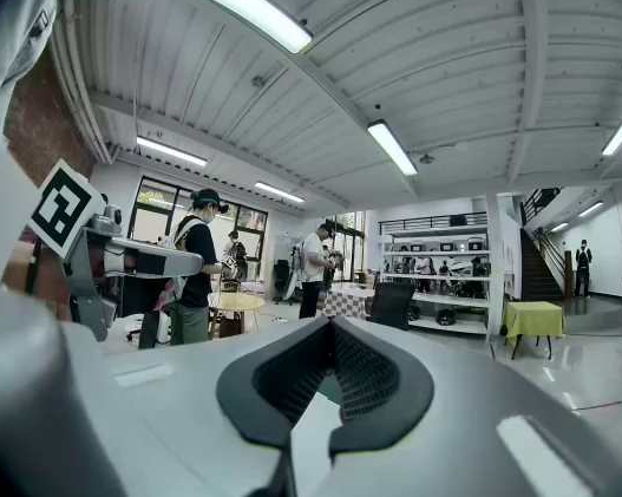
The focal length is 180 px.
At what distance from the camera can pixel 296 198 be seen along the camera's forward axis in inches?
158.45

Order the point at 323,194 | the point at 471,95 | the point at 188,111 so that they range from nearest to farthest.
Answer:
the point at 471,95 < the point at 188,111 < the point at 323,194

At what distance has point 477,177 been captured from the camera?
2394 millimetres

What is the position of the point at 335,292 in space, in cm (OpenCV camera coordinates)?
(32.9, 59.8, 238.7)

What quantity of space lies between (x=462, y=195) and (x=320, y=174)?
295.7 centimetres

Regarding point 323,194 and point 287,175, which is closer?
point 287,175

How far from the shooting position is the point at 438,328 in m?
2.428

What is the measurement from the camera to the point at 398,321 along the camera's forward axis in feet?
6.164

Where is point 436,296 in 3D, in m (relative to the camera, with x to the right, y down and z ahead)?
(2.310, 0.955, 2.828)

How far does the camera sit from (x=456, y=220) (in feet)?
8.153

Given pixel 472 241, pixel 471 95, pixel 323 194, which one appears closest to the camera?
pixel 471 95

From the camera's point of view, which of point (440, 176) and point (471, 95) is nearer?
point (471, 95)

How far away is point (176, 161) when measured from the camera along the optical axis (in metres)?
3.317

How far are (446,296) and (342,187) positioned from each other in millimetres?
3216

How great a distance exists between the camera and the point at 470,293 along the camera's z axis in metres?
2.784

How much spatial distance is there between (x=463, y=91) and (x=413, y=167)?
115.4 cm

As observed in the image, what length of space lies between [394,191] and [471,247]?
2097 mm

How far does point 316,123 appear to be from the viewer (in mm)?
2039

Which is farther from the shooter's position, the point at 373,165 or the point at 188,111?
the point at 373,165

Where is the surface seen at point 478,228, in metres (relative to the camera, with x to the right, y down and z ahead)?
(2.739, -0.286, 2.183)

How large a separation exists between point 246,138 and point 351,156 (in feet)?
5.697

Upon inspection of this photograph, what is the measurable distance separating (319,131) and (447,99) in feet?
5.492

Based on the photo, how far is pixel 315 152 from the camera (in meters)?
2.728
